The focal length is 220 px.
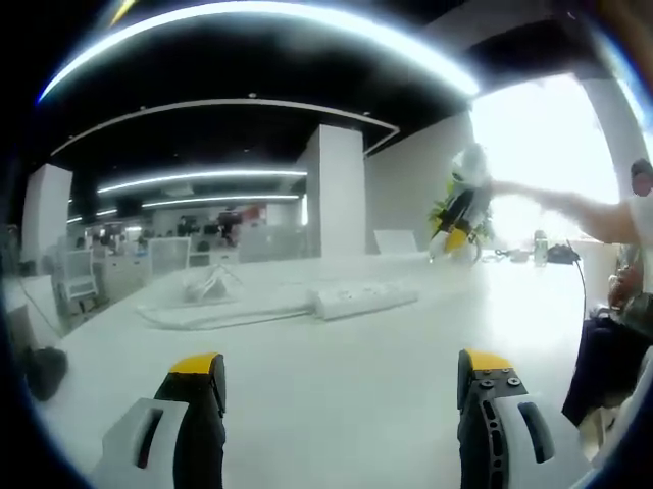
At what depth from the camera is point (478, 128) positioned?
5.660ft

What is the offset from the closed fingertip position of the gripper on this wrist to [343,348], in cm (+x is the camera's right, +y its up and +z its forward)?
(1.1, -5.2, 9.7)

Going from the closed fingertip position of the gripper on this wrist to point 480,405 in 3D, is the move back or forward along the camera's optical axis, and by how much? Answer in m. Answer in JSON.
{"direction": "back", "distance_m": 0.072}

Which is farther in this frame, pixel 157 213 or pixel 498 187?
pixel 157 213

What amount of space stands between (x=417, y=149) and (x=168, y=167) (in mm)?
4661

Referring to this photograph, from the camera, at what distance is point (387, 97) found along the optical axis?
2185 mm

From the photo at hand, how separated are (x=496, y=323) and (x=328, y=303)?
0.257m

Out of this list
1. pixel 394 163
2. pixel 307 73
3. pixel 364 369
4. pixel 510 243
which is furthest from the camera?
pixel 394 163

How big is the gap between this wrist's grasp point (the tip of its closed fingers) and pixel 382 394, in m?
0.076

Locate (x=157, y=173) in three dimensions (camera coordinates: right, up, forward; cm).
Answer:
(-373.0, 170.9, 315.3)

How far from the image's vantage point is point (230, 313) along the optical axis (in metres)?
0.303

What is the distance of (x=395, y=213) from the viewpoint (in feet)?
10.509

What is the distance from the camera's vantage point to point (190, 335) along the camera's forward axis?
0.717 feet

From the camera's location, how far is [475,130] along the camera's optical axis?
175.9 cm

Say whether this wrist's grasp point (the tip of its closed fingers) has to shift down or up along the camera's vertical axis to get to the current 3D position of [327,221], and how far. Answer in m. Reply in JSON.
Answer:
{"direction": "up", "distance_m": 0.500}

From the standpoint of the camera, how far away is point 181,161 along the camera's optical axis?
325.1cm

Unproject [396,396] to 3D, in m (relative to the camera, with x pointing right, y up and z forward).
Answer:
(0.048, -0.112, 0.140)

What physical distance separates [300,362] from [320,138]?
3.145 metres

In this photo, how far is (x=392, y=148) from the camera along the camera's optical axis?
316.2cm

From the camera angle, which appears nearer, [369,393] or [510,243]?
[369,393]

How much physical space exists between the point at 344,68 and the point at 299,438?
2789 mm

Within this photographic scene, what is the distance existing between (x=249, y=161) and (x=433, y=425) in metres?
4.579

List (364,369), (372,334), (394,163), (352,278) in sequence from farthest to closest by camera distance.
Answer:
1. (394,163)
2. (352,278)
3. (372,334)
4. (364,369)

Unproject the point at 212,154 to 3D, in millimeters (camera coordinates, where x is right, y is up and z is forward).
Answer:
(-2342, 1925, 3330)

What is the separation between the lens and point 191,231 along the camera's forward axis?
3.598 meters

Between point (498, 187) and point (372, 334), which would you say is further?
point (498, 187)

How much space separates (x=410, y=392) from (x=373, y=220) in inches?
144.67
